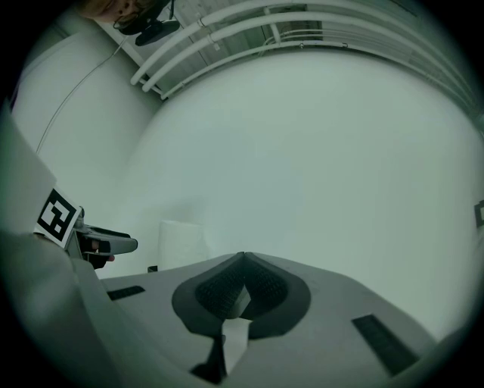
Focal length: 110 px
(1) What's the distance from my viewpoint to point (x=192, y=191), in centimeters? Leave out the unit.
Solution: 28.7
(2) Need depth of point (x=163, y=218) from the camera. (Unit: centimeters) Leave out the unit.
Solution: 29.9
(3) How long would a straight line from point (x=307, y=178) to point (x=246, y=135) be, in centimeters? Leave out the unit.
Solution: 18.9
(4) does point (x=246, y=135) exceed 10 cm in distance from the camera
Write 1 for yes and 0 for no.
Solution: 1
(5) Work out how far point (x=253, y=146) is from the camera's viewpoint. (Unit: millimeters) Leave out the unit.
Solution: 264
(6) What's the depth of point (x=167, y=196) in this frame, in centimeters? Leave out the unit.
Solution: 32.4
